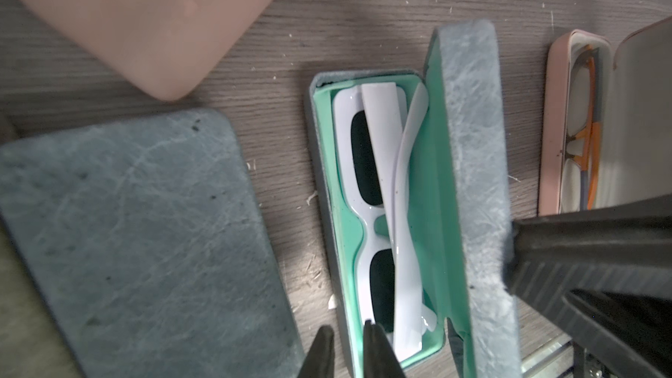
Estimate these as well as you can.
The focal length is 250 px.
left or right of the gripper, the beige case at column 640, row 81?
[1] right
[2] left
Answer: [1] right
What left-right shift would put the TCP in line with the grey case at column 126, row 202?
[1] 7 cm to the right
[2] 7 cm to the left
Answer: [2] 7 cm to the left
gripper pushed 20 cm where it points... still short of the beige case at column 640, row 81?
[1] Yes
[2] No
Answer: [2] No
How far does the grey case at column 126, row 202 lie from the point of view of this shot?
[1] 2 cm
[2] 4 cm
[3] 8 cm
Answer: [3] 8 cm
